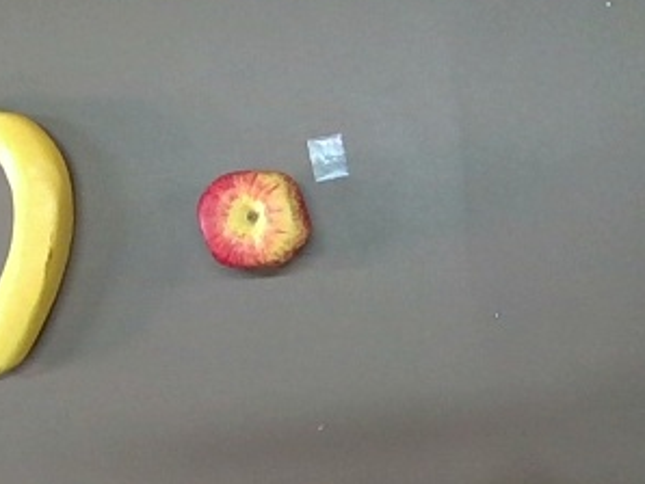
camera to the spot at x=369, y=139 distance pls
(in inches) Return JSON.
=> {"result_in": 23.2}
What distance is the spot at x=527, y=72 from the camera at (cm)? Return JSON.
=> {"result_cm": 58.2}
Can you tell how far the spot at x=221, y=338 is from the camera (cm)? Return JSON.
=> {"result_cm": 59.5}
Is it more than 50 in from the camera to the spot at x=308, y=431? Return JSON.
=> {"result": false}
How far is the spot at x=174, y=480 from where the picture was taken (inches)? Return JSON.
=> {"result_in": 23.5}
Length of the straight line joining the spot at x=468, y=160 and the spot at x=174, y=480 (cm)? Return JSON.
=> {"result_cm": 30.9}
